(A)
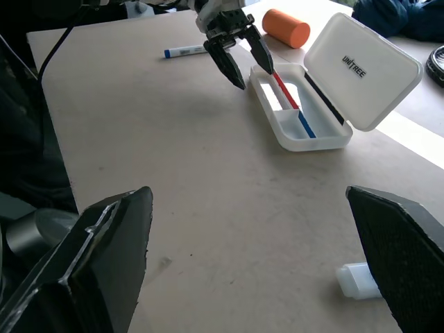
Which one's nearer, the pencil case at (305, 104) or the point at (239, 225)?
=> The point at (239, 225).
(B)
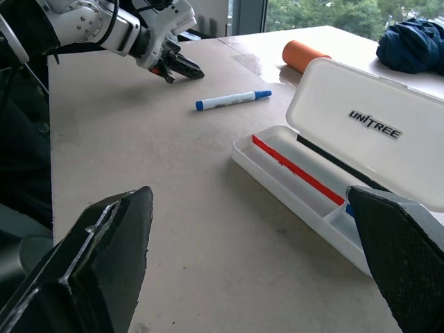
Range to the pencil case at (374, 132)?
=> Approximately 26.0 cm.
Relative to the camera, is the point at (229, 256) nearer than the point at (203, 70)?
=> Yes.
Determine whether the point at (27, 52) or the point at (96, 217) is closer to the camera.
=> The point at (96, 217).
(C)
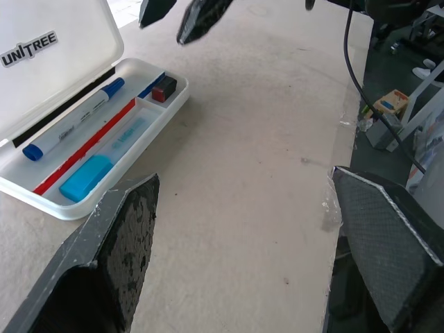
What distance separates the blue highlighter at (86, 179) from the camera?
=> Approximately 20.9 cm.
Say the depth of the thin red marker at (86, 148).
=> Approximately 23.1 cm.
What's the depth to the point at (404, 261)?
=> Approximately 6.3 cm.
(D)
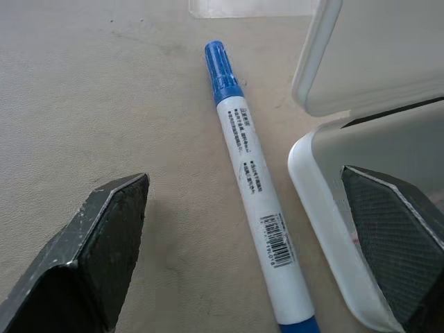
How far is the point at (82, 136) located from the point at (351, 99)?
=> Approximately 11.5 cm.
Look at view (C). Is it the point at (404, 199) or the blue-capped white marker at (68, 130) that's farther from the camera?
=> The blue-capped white marker at (68, 130).
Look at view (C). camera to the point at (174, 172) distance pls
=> Approximately 23.5 cm.
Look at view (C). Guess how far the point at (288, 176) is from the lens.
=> Approximately 25.5 cm.
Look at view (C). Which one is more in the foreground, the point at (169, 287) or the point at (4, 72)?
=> The point at (169, 287).
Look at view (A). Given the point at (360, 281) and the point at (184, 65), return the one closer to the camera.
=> The point at (360, 281).
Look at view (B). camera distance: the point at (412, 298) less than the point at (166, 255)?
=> Yes.
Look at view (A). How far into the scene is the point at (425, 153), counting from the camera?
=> Approximately 29.1 cm.
